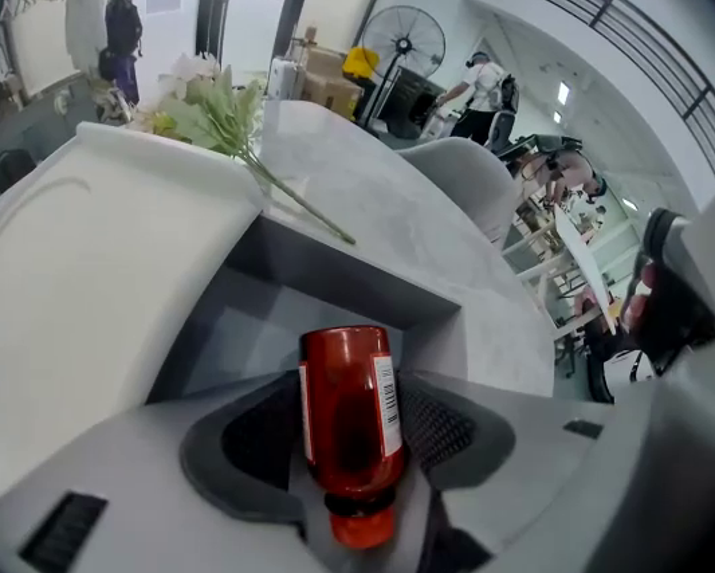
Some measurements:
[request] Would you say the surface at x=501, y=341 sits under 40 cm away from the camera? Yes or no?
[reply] yes
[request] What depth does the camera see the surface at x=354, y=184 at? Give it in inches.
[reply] 8.5 in
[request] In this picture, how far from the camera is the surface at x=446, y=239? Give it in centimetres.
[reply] 23.5 cm
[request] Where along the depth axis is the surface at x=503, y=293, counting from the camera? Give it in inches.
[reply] 9.3 in
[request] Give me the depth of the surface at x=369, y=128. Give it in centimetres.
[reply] 208.5 cm
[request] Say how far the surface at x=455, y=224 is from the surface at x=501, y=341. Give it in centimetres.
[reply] 16.1 cm
